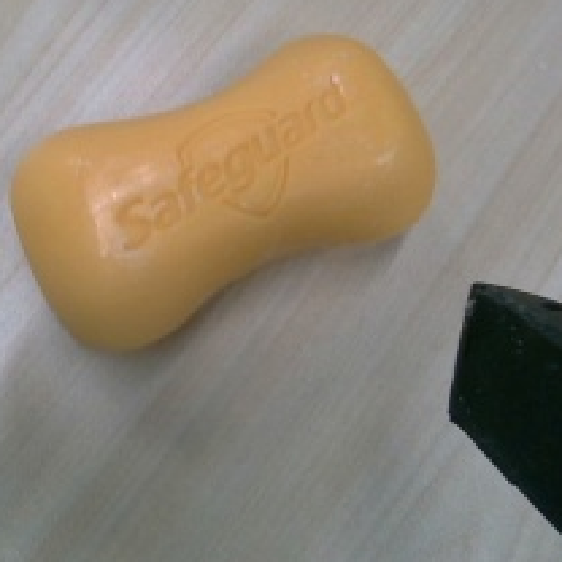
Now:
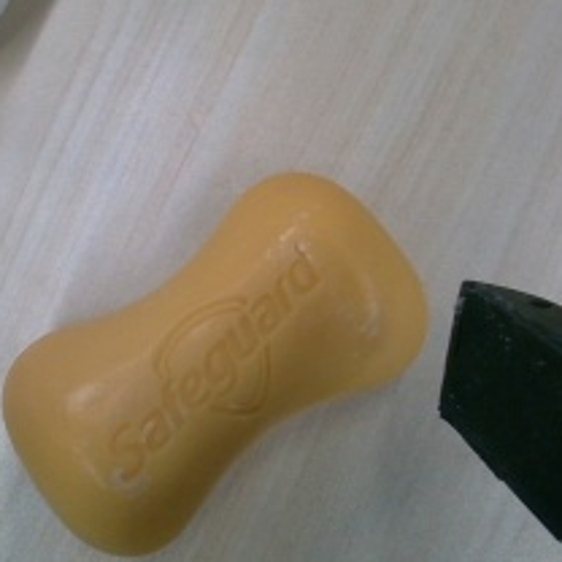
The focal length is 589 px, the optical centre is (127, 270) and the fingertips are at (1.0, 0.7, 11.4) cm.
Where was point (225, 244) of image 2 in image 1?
[261, 72]
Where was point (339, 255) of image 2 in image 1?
[369, 94]
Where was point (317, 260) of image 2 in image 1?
[348, 94]
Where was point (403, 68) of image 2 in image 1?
out of view
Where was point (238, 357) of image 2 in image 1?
[259, 161]
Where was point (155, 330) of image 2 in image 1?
[182, 126]
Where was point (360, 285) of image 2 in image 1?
[383, 124]
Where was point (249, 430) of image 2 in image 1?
[255, 237]
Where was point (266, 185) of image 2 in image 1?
[307, 39]
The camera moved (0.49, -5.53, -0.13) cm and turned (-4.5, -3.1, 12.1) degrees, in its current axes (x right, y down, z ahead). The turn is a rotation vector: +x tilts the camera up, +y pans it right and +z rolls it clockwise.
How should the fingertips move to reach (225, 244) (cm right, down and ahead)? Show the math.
In image 1: (261, 72)
Lens distortion: small
With the camera's turn undone = (261, 72) rotated by (4.5, 3.1, -12.1) degrees = (248, -12)
Shift in y = -12 - 244 = -256 px
Pixels from centre = -12 - 270 = -282 px
Depth = (focal length × move down - pixels from centre × move ahead) / shift = (589 × (-5.53) - (-282) × (-0.13)) / (-256) = (-3257.17 - 36.66) / (-256) = -3293.83 / (-256) = 12.9 cm
Right of the camera = (x - centre x) × depth / focal length = (225 - 127) × 12.9 / 589 = 2.1 cm
Down from the camera = (y - centre y) × depth / focal length = (244 - 270) × 12.9 / 589 = -0.6 cm
From the fingertips = (right, down, depth) - fingertips = (2.1, -0.6, 12.9) - (1.0, 0.7, 11.4) = (1.1, -1.3, 1.5) cm
Between the fingers? no
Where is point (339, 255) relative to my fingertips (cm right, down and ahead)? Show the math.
In image 1: (369, 94)
Lens distortion: small
With the camera's turn undone = (369, 94) rotated by (4.5, 3.1, -12.1) degrees = (365, -16)
Shift in y = -16 - 255 = -271 px
Pixels from centre = -16 - 270 = -286 px
Depth = (focal length × move down - pixels from centre × move ahead) / shift = (589 × (-5.53) - (-286) × (-0.13)) / (-271) = (-3257.17 - 37.18) / (-271) = -3294.35 / (-271) = 12.2 cm
Right of the camera = (x - centre x) × depth / focal length = (339 - 127) × 12.2 / 589 = 4.4 cm
Down from the camera = (y - centre y) × depth / focal length = (255 - 270) × 12.2 / 589 = -0.3 cm
From the fingertips = (right, down, depth) - fingertips = (4.4, -0.3, 12.2) - (1.0, 0.7, 11.4) = (3.4, -1.0, 0.8) cm
Between the fingers? maybe
